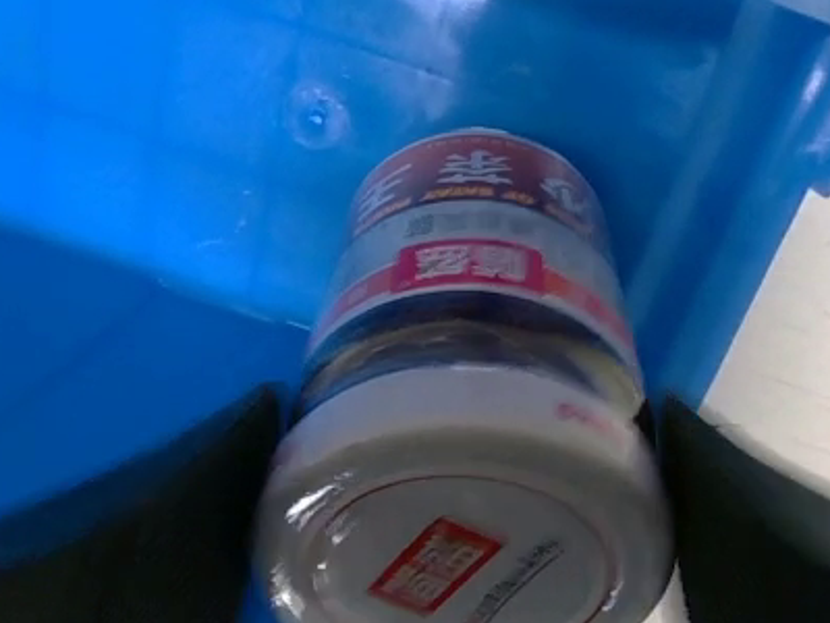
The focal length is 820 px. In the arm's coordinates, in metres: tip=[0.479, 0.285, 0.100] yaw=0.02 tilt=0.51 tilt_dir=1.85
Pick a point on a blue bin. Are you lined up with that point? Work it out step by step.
Blue bin: at (142, 28)
Where the gripper would land: (466, 401)
Gap right in the picture ≈ -0.100 m
Gap up in the picture ≈ 0.060 m
Picture right, in the arm's axes = (cos(yaw), sin(yaw)) = (cos(0.02), sin(0.02)) = (1.000, 0.020)
Picture up, in the arm's axes = (-sin(yaw), cos(yaw)) = (-0.020, 1.000)
Move = gap right × picture right + gap up × picture up = -0.100 × (1.000, 0.020) + 0.060 × (-0.020, 1.000) = (-0.101, 0.058) m
Goal = tip + move = (0.479, 0.285) + (-0.101, 0.058) = (0.378, 0.343) m
Length of the move = √((-0.101)² + 0.058²) = 0.116 m
Lined up (within 0.02 m)? 0.116 ≥ 0.02, so no
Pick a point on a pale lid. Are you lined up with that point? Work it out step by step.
Pale lid: at (465, 522)
Where the gripper would land: (466, 401)
Gap right in the picture ≈ 0.008 m
Gap up in the picture ≈ 0.007 m, ignoring height (the point only appears below the landing spot because of the viewpoint)
Picture right, in the arm's axes = (cos(yaw), sin(yaw)) = (cos(0.02), sin(0.02)) = (1.000, 0.020)
Picture up, in the arm's axes = (-sin(yaw), cos(yaw)) = (-0.020, 1.000)
Move = gap right × picture right + gap up × picture up = 0.008 × (1.000, 0.020) + 0.007 × (-0.020, 1.000) = (0.008, 0.007) m
Goal = tip + move = (0.479, 0.285) + (0.008, 0.007) = (0.487, 0.292) m
Length of the move = √(0.008² + 0.007²) = 0.011 m
Lined up (within 0.02 m)? 0.011 < 0.02, so yes
